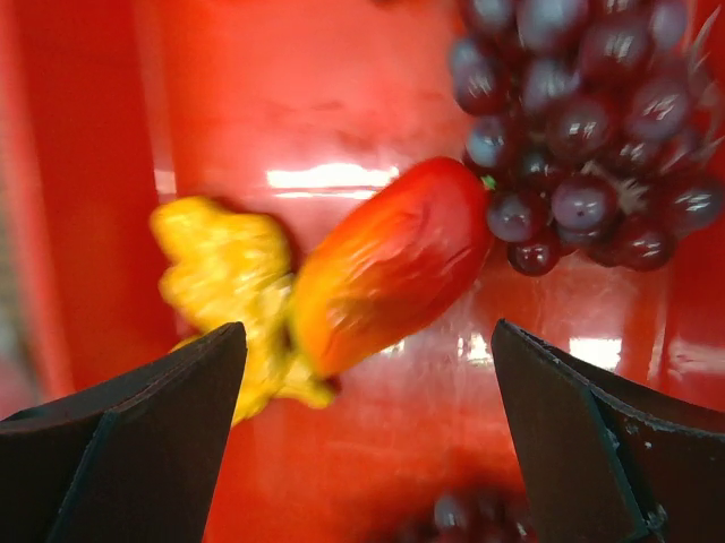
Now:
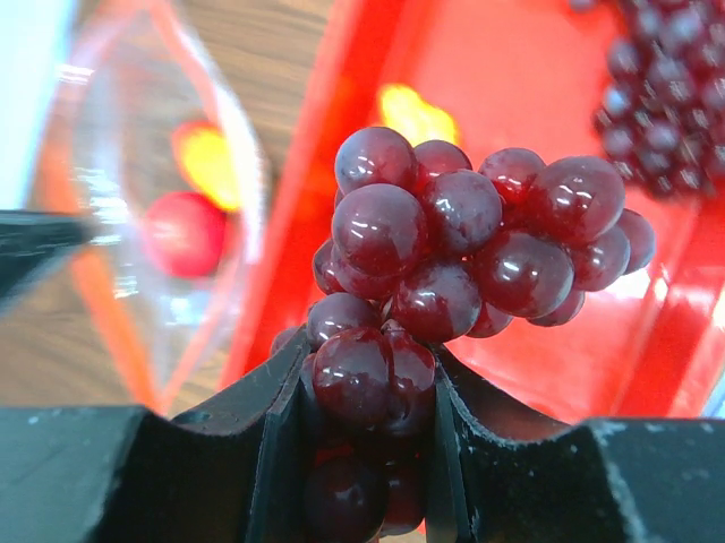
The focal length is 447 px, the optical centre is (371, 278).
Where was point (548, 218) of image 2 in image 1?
moved
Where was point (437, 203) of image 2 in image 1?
out of view
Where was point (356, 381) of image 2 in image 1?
moved
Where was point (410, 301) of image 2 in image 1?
moved
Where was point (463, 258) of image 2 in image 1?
moved
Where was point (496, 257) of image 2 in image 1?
moved
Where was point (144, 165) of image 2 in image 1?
out of view
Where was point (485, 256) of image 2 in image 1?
moved
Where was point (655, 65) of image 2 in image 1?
[526, 80]
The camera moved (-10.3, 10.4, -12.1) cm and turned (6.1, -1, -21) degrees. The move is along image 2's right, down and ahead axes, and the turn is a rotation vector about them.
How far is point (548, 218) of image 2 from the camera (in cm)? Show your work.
Same point in image 1: it moved, so can't triangulate
Depth ≈ 10.1 cm
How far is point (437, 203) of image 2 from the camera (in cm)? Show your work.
Same point in image 1: out of view, so can't triangulate
Depth ≈ 10.3 cm
